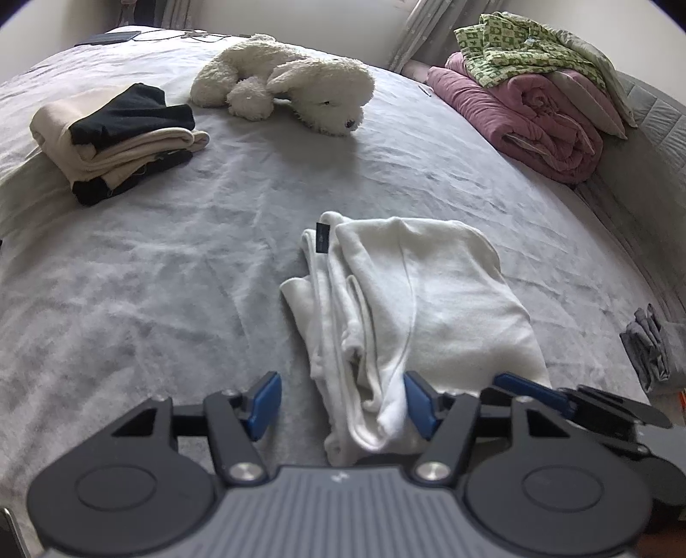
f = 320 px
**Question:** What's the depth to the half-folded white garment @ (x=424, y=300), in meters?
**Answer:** 0.183 m

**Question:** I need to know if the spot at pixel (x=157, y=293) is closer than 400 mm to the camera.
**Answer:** yes

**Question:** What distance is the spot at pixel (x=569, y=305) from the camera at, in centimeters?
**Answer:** 35.4 cm

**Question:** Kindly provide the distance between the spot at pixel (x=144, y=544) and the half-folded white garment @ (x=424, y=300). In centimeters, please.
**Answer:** 17.5 cm

